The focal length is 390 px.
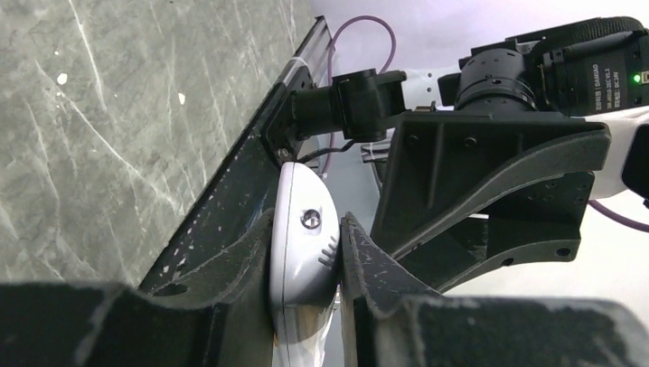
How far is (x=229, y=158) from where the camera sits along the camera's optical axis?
39.7 cm

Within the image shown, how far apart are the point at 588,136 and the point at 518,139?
2.9 centimetres

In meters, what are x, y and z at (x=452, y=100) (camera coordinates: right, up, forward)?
(0.157, 0.101, 0.473)

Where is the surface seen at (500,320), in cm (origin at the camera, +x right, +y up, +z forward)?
(1.5, -1.2, 3.3)

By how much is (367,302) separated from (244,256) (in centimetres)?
4.3

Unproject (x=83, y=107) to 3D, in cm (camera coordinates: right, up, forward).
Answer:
(-15.4, 4.9, 24.8)

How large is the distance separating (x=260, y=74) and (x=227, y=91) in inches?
3.32

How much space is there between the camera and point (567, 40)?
0.817ft

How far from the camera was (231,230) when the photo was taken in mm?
381

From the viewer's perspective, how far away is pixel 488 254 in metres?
0.215

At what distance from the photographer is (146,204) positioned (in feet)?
0.946

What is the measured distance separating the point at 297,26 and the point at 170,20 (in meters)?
0.310

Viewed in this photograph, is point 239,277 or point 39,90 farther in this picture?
point 39,90

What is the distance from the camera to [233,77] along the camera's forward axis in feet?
1.371

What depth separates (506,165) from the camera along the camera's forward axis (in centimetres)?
17.8

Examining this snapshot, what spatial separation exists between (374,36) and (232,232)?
1.633 ft

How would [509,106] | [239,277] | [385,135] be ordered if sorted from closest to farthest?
[239,277] < [509,106] < [385,135]

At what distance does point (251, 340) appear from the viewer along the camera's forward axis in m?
0.088

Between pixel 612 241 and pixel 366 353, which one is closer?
pixel 366 353

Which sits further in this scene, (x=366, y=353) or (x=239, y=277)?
(x=239, y=277)

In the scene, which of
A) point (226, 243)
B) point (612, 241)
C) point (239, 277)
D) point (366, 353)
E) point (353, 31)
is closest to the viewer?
point (366, 353)

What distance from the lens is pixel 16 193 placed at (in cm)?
20.6

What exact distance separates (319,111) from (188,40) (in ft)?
0.635
